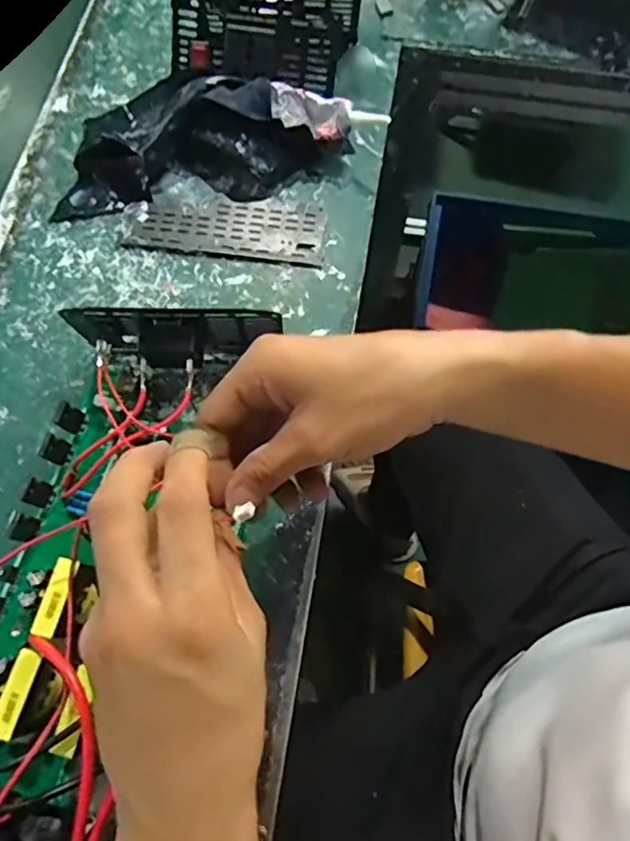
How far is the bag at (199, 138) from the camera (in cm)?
42.3
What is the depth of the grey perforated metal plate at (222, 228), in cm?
41.8
